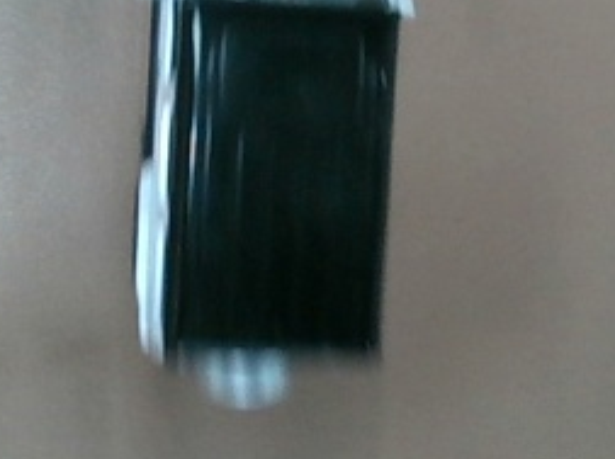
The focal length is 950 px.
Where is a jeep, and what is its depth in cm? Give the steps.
Pixel: (271, 98)
Opposite edges: (149, 86), (395, 91)
Size in pixels = √((395 - 149)² + (91 - 86)²) = 246 px
Real size ≈ 3.8 cm
Distance = focal length × real size / size in pixels = 950 × 3.8 / 246 = 14.7 cm
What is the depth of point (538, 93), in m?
0.232
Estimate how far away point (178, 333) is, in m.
0.143
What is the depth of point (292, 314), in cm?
14.6
